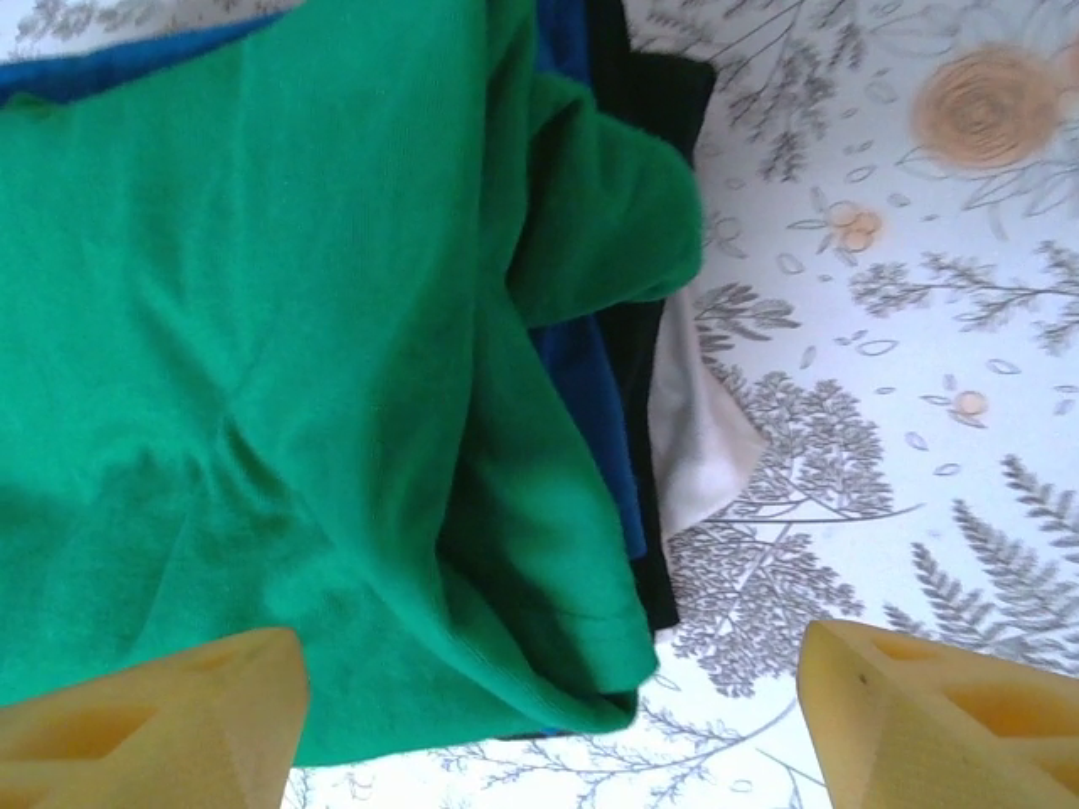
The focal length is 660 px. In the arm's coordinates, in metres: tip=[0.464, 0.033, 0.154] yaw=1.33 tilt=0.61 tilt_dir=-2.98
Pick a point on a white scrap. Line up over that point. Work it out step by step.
White scrap: at (695, 432)
Going straight down, the gripper lands at: (610, 596)
Offset right in the picture ≈ 0.016 m
Offset up in the picture ≈ 0.041 m
Picture right, in the arm's axes = (cos(yaw), sin(yaw)) = (cos(1.33), sin(1.33)) = (0.238, 0.971)
Picture up, in the arm's axes = (-sin(yaw), cos(yaw)) = (-0.971, 0.238)
Move = offset right * picture right + offset up * picture up = 0.016 * (0.238, 0.971) + 0.041 * (-0.971, 0.238) = (-0.036, 0.025) m
Target = tip + move = (0.464, 0.033) + (-0.036, 0.025) = (0.428, 0.058) m
Length of the move = sqrt((-0.036)^2 + 0.025^2) = 0.044 m
Lined up to begin with (within 0.02 m)? 0.044 >= 0.02, so no
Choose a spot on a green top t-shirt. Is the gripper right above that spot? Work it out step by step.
Green top t-shirt: at (253, 339)
Going straight down, the gripper lands at: (610, 596)
Offset right in the picture ≈ -0.076 m
Offset up in the picture ≈ 0.059 m
Picture right, in the arm's axes = (cos(yaw), sin(yaw)) = (cos(1.33), sin(1.33)) = (0.238, 0.971)
Picture up, in the arm's axes = (-sin(yaw), cos(yaw)) = (-0.971, 0.238)
Move = offset right * picture right + offset up * picture up = -0.076 * (0.238, 0.971) + 0.059 * (-0.971, 0.238) = (-0.075, -0.060) m
Target = tip + move = (0.464, 0.033) + (-0.075, -0.060) = (0.389, -0.027) m
Length of the move = sqrt((-0.075)^2 + (-0.060)^2) = 0.096 m
Lined up (within 0.02 m)? 0.096 >= 0.02, so no
